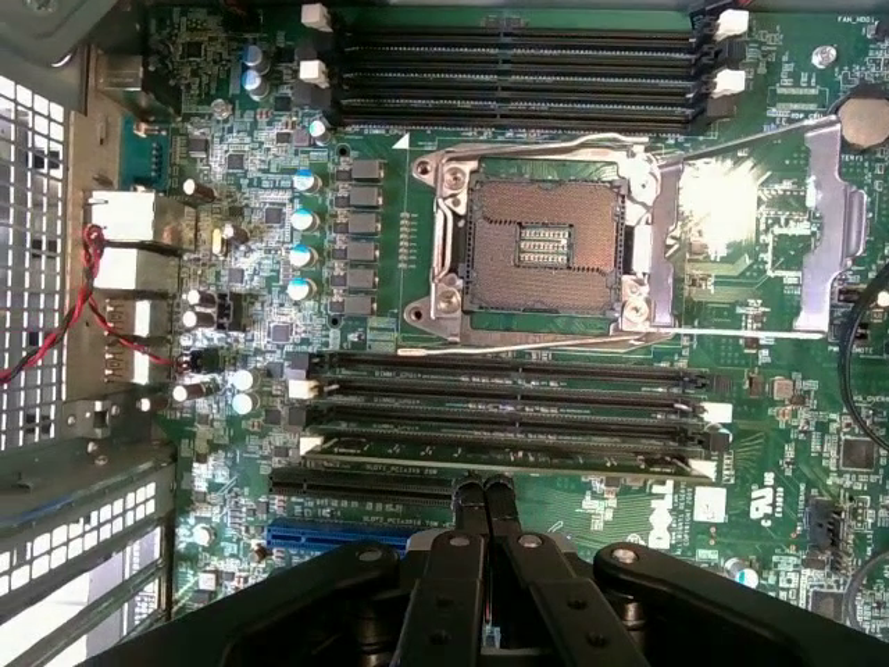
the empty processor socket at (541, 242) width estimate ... 5.6 centimetres
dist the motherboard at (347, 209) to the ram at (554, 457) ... 12.3 centimetres
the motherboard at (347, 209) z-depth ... 21.2 centimetres
